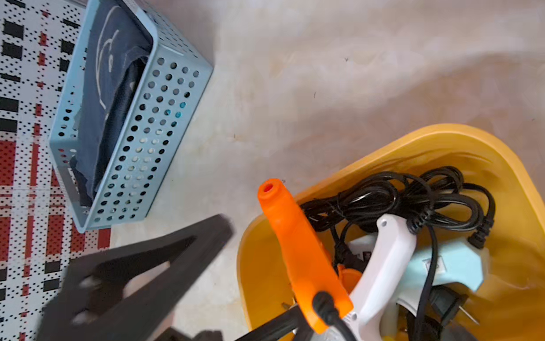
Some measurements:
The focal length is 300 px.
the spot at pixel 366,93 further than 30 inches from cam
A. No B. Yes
A. No
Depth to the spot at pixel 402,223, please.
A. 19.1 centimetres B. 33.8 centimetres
A. 19.1 centimetres
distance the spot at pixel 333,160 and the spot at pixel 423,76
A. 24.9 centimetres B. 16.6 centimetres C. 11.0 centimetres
C. 11.0 centimetres
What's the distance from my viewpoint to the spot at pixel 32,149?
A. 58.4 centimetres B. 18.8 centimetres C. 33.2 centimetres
A. 58.4 centimetres
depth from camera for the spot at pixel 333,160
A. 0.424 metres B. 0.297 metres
B. 0.297 metres
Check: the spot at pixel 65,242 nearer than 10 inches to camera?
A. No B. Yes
A. No
